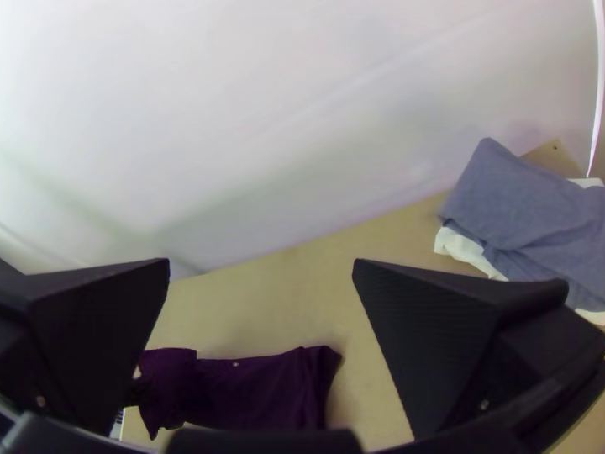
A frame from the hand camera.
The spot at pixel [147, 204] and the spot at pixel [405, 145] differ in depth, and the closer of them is the spot at pixel [405, 145].
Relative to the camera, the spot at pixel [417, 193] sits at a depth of 24.2 inches.
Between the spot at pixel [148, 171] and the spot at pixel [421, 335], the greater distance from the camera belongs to the spot at pixel [148, 171].
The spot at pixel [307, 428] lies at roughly 14.5 inches from the camera.
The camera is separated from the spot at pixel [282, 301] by 22.8 inches.
